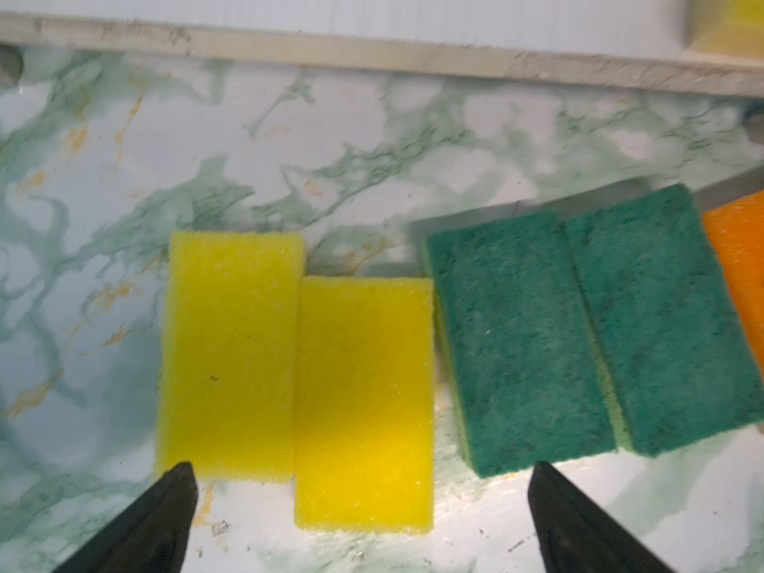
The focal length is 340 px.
Imagine showing someone this image flipped left-to-right; which object would they see farther right, the green sponge at 683,370 or the yellow sponge at 364,389?
Answer: the yellow sponge
Which way does the yellow sponge at 364,389 slide in the picture if it's pulled toward the green sponge at 683,370, left or right?
Answer: right
